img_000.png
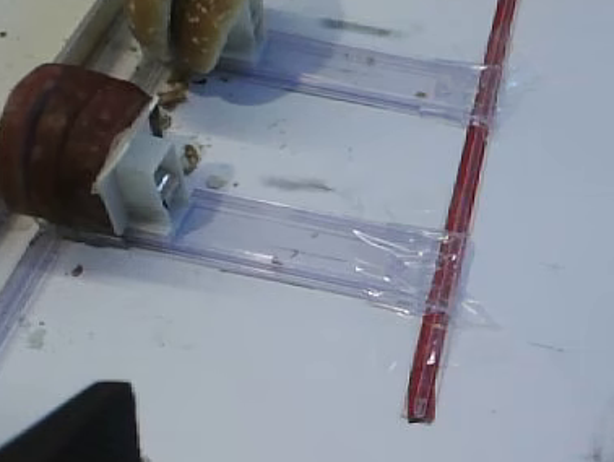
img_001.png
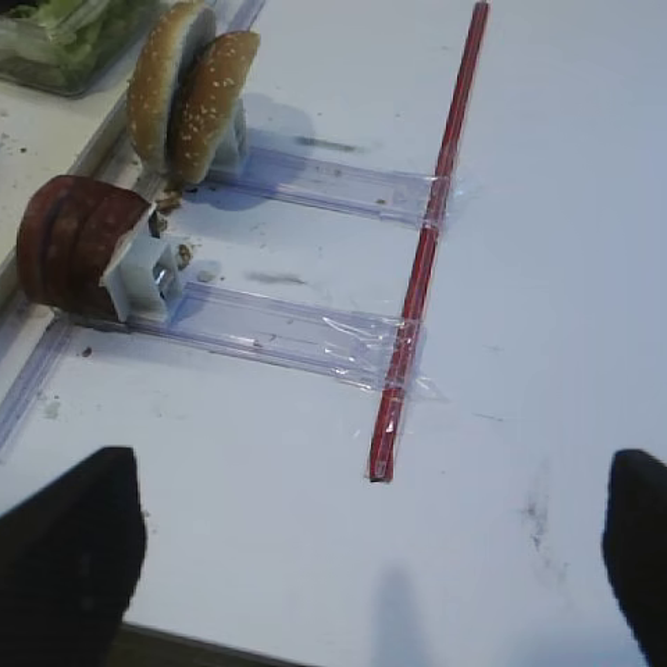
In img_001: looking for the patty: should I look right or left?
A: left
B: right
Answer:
A: left
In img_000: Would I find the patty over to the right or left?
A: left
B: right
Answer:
A: left
